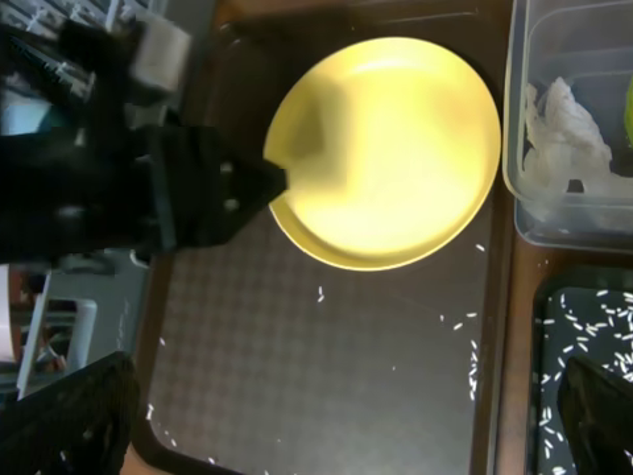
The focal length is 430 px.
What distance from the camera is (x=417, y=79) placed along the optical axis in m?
0.337

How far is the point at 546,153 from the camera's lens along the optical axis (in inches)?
10.50

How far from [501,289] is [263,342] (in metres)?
0.186

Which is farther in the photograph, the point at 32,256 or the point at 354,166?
the point at 354,166

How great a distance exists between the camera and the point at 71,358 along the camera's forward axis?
0.341 m

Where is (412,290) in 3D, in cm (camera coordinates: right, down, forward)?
(7.0, 3.9, 30.7)

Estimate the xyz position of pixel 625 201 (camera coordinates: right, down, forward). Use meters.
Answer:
(0.136, -0.016, 0.178)

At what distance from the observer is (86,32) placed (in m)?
0.216

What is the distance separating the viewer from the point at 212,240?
234 mm

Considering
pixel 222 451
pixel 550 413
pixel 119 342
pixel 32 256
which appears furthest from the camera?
pixel 119 342

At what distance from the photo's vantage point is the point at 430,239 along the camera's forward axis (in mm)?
307

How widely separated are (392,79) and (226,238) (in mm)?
202

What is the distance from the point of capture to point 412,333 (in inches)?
11.85

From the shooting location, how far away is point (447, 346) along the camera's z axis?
29.0 cm

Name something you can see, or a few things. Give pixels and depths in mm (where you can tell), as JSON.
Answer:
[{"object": "tissue", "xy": [571, 139], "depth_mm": 264}, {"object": "clear tub", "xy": [545, 224]}]

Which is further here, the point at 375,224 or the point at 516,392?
the point at 375,224

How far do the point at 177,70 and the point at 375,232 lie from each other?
0.173 meters

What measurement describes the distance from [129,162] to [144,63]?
58 mm
